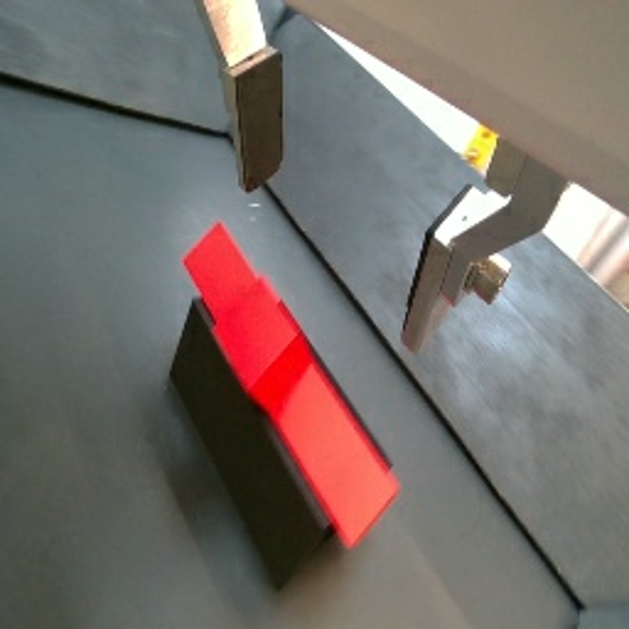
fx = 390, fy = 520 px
Input: Along the viewing direction, how far away is pixel (50,35)? Tell me briefly.
Output: Close to 35.8cm.
Input: What is the distance between the camera and pixel (563,421)? Tell me briefly.
Output: That's 35.6cm.
Input: Can you estimate how far pixel (84,40) is from pixel (168,539)? Tell me briefly.
Output: My estimate is 38.0cm.
Input: How far does pixel (84,40) lie from the point of view of this shot? Tell me briefly.
Output: 38.0cm, roughly.
Input: What's the camera depth reading for pixel (463,421)? Tell me briefly.
Output: About 36.9cm.
Input: What's the camera depth reading for pixel (563,465)? Tell me briefly.
Output: Approximately 34.4cm.
Input: Depth-wise, how much farther is pixel (25,60) than pixel (168,539)? Tell me briefly.
Output: About 16.0cm.
